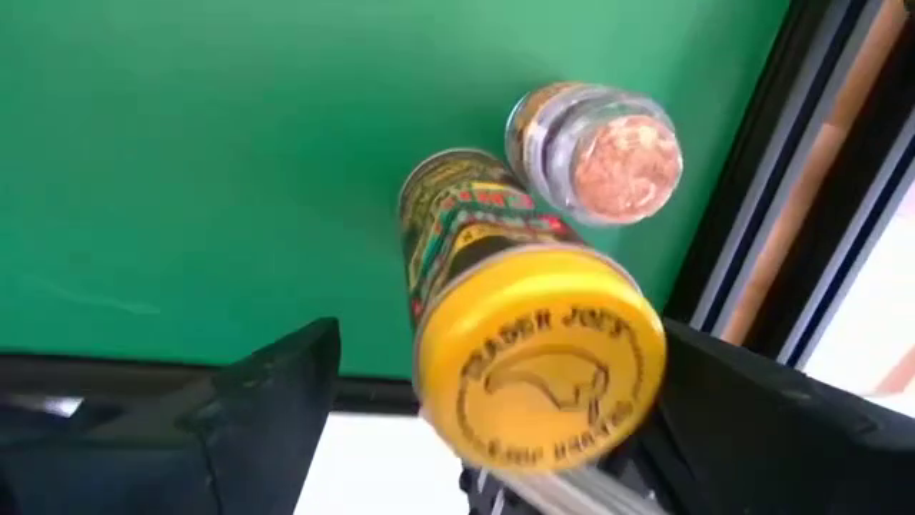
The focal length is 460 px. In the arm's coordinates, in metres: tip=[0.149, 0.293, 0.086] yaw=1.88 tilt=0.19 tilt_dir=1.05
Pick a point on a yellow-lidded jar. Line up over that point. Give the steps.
Yellow-lidded jar: pixel (536, 364)
Going straight down, the gripper lands at: (499, 333)
Offset right in the picture ≈ 0.002 m
Offset up in the picture ≈ 0.011 m (as if seen from straight overhead; perspective puts the point's pixel below the landing spot)
Picture right, in the arm's axes = (cos(yaw), sin(yaw)) = (cos(1.88), sin(1.88)) = (-0.304, 0.953)
Picture up, in the arm's axes = (-sin(yaw), cos(yaw)) = (-0.953, -0.304)
Move = offset right · picture right + offset up · picture up = 0.002 · (-0.304, 0.953) + 0.011 · (-0.953, -0.304) = (-0.011, -0.001) m
Goal = tip + move = (0.149, 0.293) + (-0.011, -0.001) = (0.138, 0.292) m
Length of the move = √((-0.011)² + (-0.001)²) = 0.011 m
Lined up before the move (within 0.02 m)? 0.011 < 0.02, so yes
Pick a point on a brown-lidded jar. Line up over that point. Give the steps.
Brown-lidded jar: pixel (601, 150)
Going straight down, the gripper lands at: (499, 333)
Offset right in the picture ≈ 0.035 m
Offset up in the picture ≈ 0.033 m
Picture right, in the arm's axes = (cos(yaw), sin(yaw)) = (cos(1.88), sin(1.88)) = (-0.304, 0.953)
Picture up, in the arm's axes = (-sin(yaw), cos(yaw)) = (-0.953, -0.304)
Move = offset right · picture right + offset up · picture up = 0.035 · (-0.304, 0.953) + 0.033 · (-0.953, -0.304) = (-0.042, 0.023) m
Goal = tip + move = (0.149, 0.293) + (-0.042, 0.023) = (0.107, 0.316) m
Length of the move = √((-0.042)² + 0.023²) = 0.048 m
Lined up before the move (within 0.02 m)? 0.048 ≥ 0.02, so no
